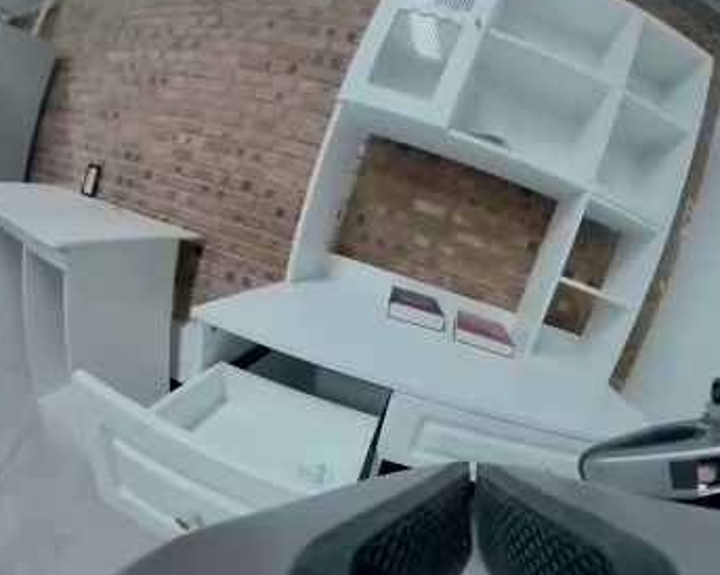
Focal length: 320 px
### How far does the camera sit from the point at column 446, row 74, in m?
Relative to the camera, the point at column 446, row 74 sits at a depth of 0.730 m.

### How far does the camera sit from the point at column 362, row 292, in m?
Relative to the camera, the point at column 362, row 292 sits at a depth of 1.035 m.

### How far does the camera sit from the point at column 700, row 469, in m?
Relative to the camera, the point at column 700, row 469 sits at a depth of 0.095 m.

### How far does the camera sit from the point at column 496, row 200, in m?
Relative to the camera, the point at column 496, row 200 sits at a depth of 1.035 m.

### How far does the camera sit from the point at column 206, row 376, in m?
Relative to the camera, the point at column 206, row 376 sits at a depth of 0.612 m.

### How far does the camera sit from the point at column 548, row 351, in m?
Relative to the camera, the point at column 548, row 351 sits at a depth of 0.898 m.

